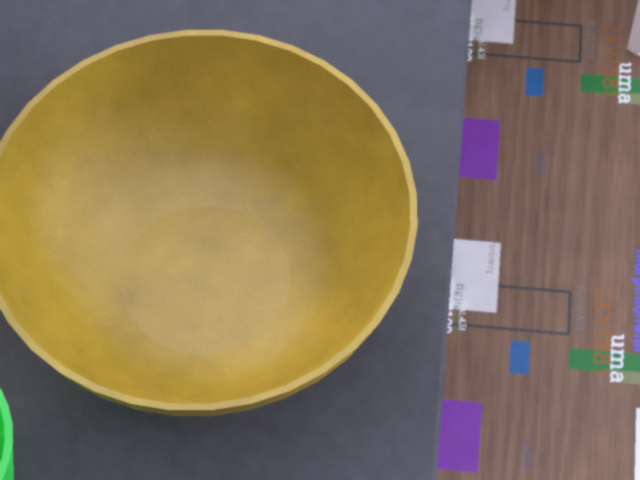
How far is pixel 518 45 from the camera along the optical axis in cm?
194.9

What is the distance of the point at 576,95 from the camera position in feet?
6.298

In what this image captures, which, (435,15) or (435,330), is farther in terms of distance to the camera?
(435,15)

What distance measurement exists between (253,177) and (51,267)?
104 mm

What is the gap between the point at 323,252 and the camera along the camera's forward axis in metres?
0.894

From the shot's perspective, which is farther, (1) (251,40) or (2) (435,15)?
(2) (435,15)

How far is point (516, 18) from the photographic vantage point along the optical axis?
1965 mm

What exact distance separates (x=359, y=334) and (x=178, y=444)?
0.105m

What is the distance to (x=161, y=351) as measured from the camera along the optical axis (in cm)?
87.5

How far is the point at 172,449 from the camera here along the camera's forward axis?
0.858 m

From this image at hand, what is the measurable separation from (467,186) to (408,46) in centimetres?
91.5

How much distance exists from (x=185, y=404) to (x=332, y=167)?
153 millimetres

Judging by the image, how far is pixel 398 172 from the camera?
0.855 m

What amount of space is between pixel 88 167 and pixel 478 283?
3.142ft

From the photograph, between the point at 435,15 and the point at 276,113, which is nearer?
the point at 276,113

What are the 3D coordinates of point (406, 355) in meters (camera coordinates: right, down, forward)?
(0.039, 0.052, 0.880)

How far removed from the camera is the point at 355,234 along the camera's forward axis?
2.896 ft

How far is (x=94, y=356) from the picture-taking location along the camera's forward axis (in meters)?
0.858

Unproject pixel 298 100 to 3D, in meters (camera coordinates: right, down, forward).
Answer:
(-0.010, -0.063, 0.894)

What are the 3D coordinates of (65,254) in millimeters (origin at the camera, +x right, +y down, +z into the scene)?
(-115, 7, 886)

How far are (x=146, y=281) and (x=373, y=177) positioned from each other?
11.4 cm
